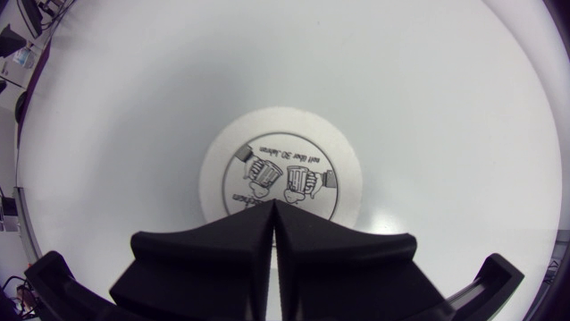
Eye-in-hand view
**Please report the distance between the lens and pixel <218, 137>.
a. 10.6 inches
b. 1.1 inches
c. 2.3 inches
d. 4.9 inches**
d.

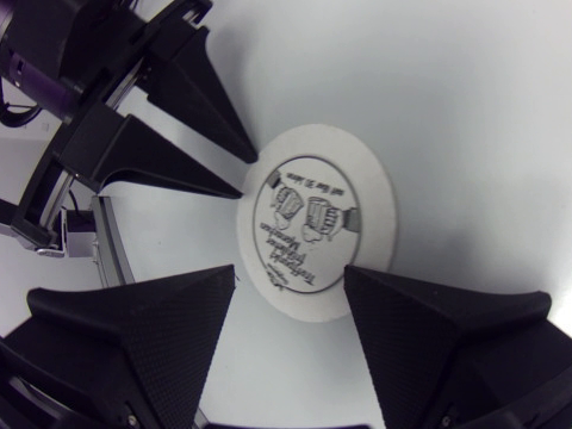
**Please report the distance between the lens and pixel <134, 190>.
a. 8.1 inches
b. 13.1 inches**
b.

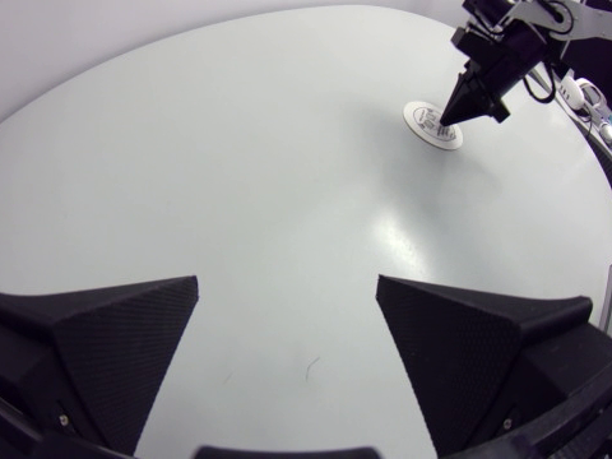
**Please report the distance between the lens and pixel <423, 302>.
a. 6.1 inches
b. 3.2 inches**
b.

